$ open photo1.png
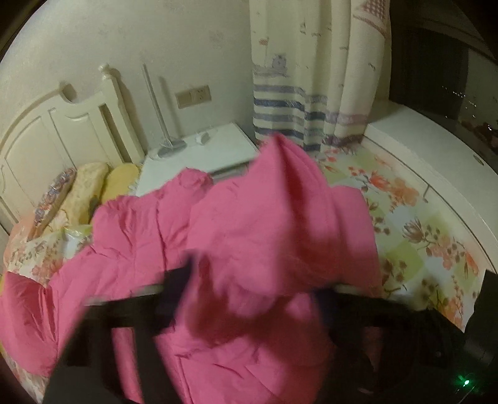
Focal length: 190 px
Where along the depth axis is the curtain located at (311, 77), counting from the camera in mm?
approx. 464 millimetres
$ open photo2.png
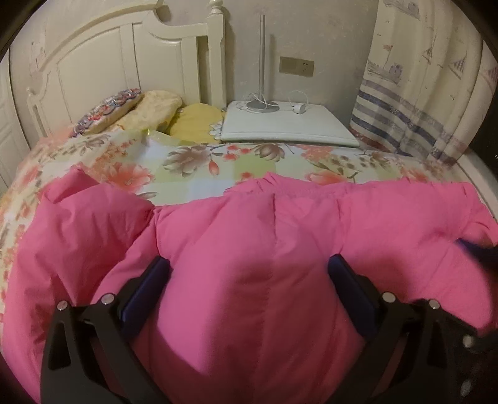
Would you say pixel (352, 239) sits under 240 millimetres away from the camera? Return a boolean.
true
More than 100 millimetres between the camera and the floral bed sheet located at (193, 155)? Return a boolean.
true
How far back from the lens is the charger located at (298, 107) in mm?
approx. 748 millimetres
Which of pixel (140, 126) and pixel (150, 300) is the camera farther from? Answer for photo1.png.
pixel (140, 126)
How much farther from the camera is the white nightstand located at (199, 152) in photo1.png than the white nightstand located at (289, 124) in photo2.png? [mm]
108 millimetres
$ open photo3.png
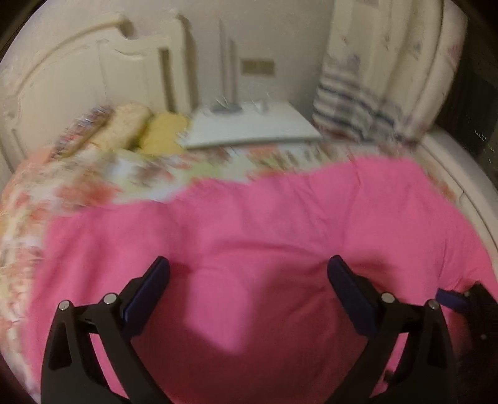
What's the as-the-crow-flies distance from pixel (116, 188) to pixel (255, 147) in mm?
approx. 263 millimetres
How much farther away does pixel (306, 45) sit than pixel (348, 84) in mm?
approx. 115 millimetres
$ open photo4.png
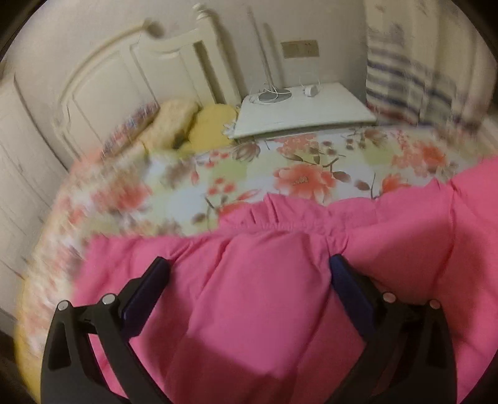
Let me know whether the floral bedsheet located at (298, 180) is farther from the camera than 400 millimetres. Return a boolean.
false
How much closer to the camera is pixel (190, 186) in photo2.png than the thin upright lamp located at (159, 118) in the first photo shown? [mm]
551 millimetres
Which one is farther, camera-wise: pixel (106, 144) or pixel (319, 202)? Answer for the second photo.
pixel (106, 144)
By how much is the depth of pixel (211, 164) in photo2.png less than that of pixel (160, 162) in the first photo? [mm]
542 millimetres
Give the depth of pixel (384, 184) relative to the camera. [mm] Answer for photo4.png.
approx. 195 millimetres
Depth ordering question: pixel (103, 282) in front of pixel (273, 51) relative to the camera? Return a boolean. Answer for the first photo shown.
true
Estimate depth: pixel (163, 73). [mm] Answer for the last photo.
approx. 744 millimetres
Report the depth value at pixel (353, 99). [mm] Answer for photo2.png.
approx. 855 millimetres
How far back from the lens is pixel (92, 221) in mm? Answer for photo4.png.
approx. 258 millimetres
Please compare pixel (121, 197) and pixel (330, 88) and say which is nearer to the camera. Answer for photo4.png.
pixel (121, 197)
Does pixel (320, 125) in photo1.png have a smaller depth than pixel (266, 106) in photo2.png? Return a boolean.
true
